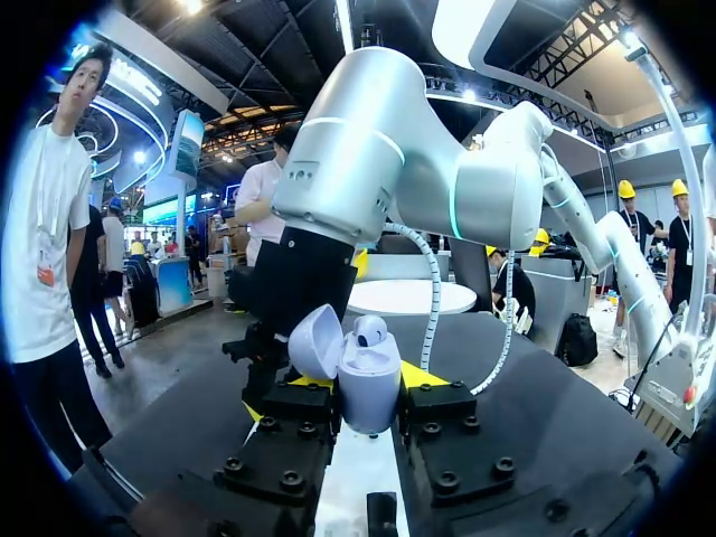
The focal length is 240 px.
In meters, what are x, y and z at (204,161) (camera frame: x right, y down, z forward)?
(-4.240, -2.893, 4.469)

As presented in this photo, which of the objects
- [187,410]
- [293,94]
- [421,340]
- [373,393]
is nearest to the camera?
[373,393]

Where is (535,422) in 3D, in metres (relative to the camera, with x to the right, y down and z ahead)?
(0.201, 0.179, 0.187)

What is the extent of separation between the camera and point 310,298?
162mm

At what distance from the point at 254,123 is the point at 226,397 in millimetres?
5903

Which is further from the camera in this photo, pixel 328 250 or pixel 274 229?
pixel 274 229

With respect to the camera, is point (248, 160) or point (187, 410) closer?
point (187, 410)

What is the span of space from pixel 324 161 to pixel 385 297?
0.841m

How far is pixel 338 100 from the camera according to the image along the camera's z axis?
5.58 inches

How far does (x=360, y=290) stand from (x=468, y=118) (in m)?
4.537

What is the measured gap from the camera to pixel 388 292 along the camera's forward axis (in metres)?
1.052

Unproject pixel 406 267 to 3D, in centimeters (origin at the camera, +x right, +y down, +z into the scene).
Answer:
(21.6, -3.4, 133.3)

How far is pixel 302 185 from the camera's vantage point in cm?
14.6

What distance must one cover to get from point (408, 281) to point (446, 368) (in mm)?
967

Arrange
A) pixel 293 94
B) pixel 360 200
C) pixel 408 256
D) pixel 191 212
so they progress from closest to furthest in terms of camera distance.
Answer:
pixel 360 200 → pixel 408 256 → pixel 293 94 → pixel 191 212

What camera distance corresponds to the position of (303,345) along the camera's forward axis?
0.088 metres

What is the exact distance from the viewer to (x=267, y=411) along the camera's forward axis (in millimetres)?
69

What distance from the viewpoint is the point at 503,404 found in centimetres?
24.0

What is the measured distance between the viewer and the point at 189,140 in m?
2.135

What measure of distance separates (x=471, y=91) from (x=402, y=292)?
350.4 centimetres

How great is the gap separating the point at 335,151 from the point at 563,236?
2.346 metres

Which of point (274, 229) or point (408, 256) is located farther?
point (408, 256)

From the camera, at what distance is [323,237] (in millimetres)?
160
